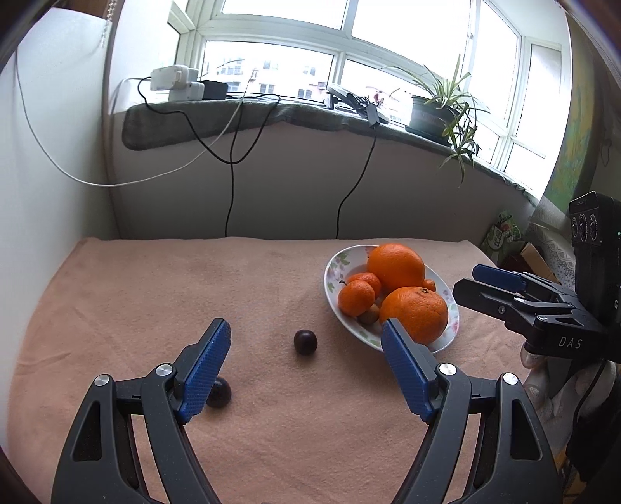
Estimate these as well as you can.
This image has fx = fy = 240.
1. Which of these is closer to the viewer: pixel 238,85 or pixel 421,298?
pixel 421,298
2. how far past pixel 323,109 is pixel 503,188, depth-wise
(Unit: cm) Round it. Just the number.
24
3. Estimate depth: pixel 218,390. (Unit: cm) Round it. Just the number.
16
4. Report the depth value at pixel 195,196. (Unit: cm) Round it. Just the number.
42
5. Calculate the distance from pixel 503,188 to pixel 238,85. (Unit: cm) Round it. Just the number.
126
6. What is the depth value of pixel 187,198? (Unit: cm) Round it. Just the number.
41
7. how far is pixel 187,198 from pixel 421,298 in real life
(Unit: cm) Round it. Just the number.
43
